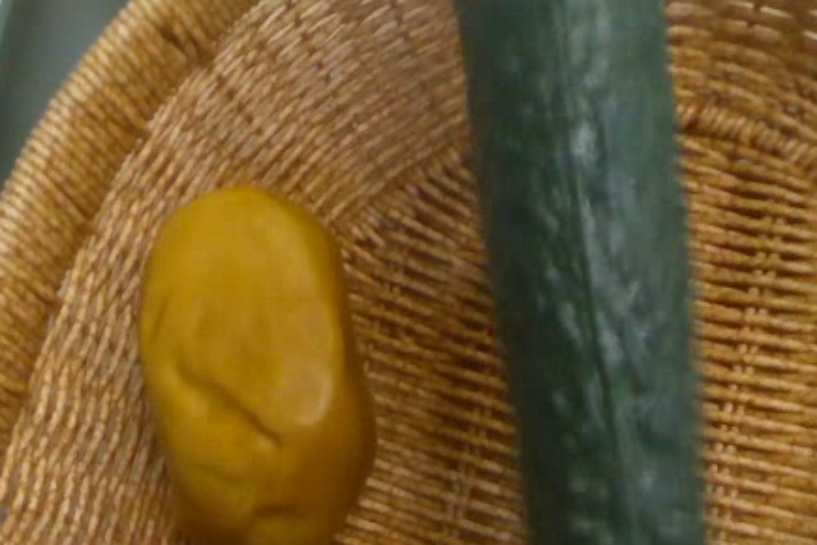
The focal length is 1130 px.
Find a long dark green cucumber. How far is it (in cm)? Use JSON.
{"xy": [570, 89], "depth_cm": 17.0}
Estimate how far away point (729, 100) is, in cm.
28.2
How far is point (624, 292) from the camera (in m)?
0.171
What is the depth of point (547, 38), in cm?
17.1
